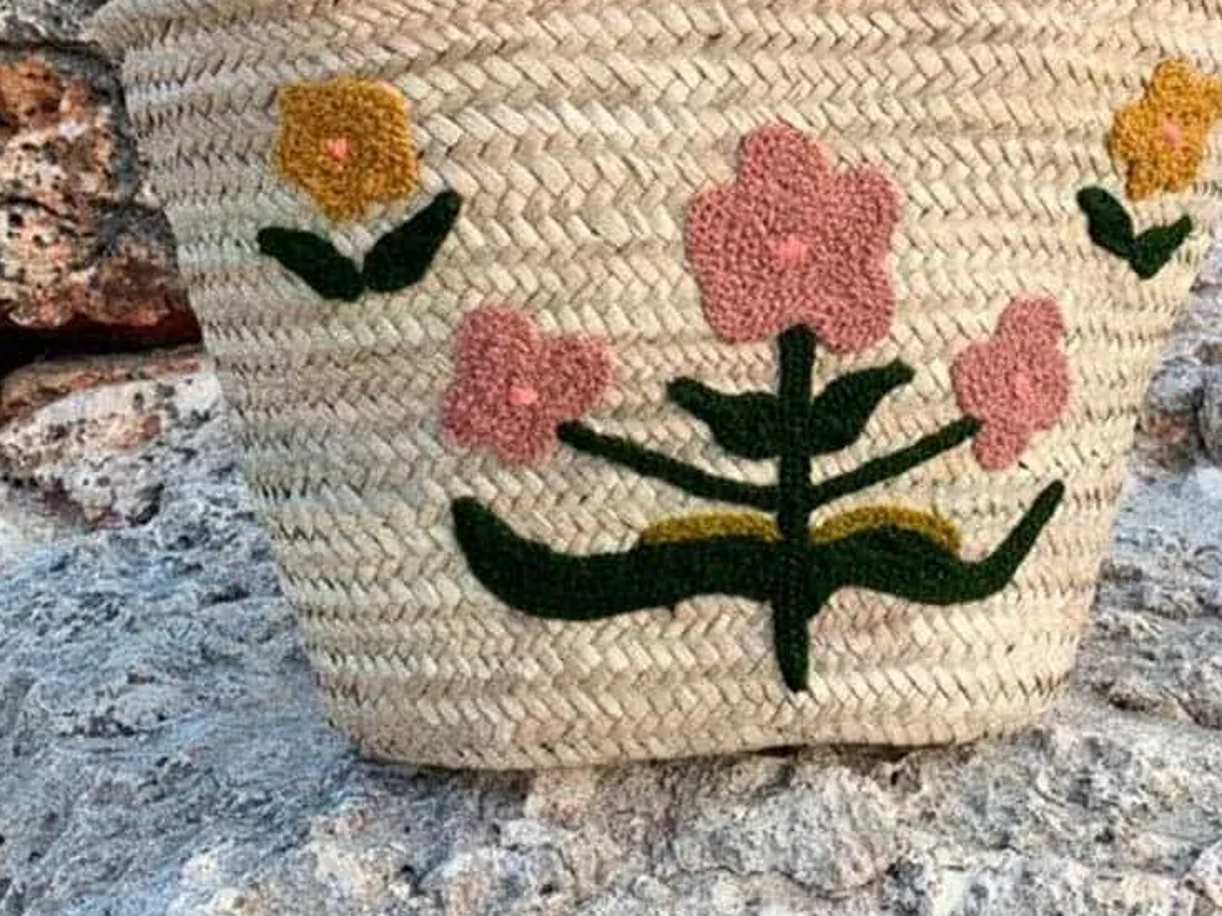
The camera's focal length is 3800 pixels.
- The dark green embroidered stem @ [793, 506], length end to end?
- 14 cm
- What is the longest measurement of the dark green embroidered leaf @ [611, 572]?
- 12 cm
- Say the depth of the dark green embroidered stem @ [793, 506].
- 149 cm
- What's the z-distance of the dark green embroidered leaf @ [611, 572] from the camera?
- 149 cm
